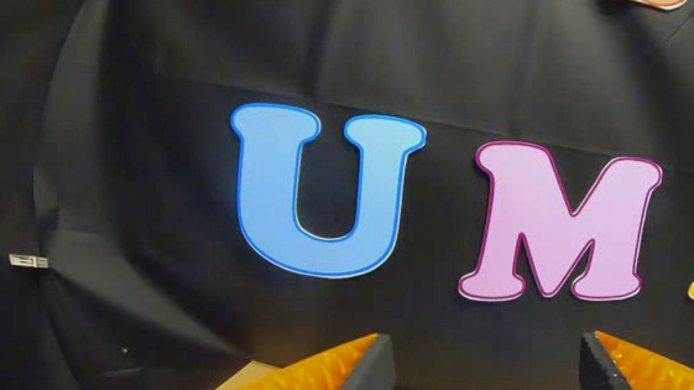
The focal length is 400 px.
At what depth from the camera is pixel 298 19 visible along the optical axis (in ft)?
2.10

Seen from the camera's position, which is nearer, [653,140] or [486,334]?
[653,140]

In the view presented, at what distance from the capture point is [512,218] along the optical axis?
0.59m

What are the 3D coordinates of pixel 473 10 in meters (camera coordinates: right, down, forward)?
(0.189, -0.349, 0.566)

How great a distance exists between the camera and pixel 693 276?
52.6 cm

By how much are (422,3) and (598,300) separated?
2.219 ft

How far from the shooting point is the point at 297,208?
2.175 feet

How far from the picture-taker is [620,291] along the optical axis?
1.854 feet

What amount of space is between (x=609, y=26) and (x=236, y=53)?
673 mm

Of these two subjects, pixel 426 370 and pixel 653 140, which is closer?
pixel 653 140

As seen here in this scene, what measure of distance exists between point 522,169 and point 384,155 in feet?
0.73

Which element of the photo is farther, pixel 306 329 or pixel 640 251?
pixel 306 329

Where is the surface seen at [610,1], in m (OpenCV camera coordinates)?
(0.439, -0.396, 0.505)

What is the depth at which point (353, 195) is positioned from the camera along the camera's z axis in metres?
0.63

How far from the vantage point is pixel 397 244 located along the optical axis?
0.64 metres

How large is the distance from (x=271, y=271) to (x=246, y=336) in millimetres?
193

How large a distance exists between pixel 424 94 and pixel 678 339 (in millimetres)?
765

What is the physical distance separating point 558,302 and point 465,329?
0.18 meters

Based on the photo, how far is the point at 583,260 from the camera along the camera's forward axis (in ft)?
1.91

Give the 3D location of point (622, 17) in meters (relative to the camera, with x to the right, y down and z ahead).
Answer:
(0.461, -0.361, 0.503)

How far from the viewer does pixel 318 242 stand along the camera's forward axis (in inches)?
25.92
